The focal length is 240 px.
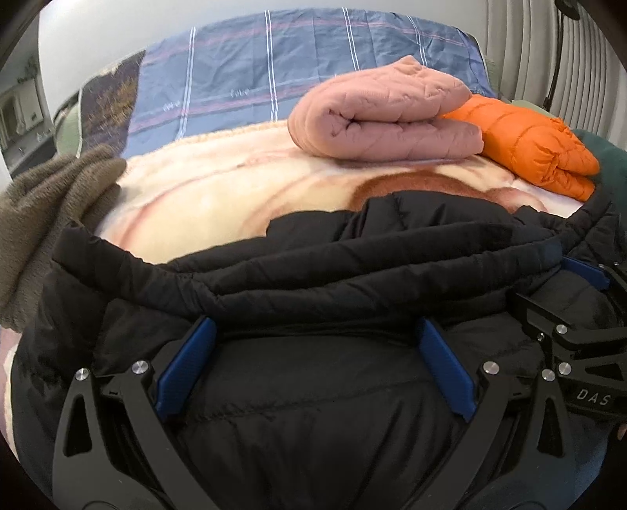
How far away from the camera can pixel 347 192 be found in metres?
0.20

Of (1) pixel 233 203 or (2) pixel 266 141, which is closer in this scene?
(1) pixel 233 203

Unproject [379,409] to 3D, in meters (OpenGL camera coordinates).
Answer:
(0.021, -0.053, -0.066)

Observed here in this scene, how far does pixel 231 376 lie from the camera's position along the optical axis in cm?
8.0

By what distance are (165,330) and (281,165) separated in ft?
0.65

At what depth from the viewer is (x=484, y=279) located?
89 millimetres

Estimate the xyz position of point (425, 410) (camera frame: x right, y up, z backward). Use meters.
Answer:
(0.038, -0.055, -0.063)

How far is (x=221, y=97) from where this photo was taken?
663 mm

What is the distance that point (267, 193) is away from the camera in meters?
0.20

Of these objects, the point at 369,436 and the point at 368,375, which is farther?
the point at 368,375

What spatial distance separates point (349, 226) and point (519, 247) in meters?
0.09

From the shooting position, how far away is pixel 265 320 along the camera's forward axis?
3.86 inches

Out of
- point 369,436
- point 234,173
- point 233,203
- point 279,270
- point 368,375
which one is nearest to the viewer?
point 369,436

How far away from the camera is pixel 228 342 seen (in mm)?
100

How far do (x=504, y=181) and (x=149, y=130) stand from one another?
95.7 cm

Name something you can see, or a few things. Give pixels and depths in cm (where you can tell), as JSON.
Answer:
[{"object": "folded orange puffer jacket", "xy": [537, 145]}, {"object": "folded pink quilted garment", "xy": [388, 118], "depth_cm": 21.1}, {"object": "brown fleece", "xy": [43, 212]}, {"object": "black puffer jacket", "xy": [314, 267], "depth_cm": 9.9}, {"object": "blue plaid pillow", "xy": [298, 51], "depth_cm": 66.6}]

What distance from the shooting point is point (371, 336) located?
9.7cm

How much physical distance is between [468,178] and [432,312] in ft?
0.62
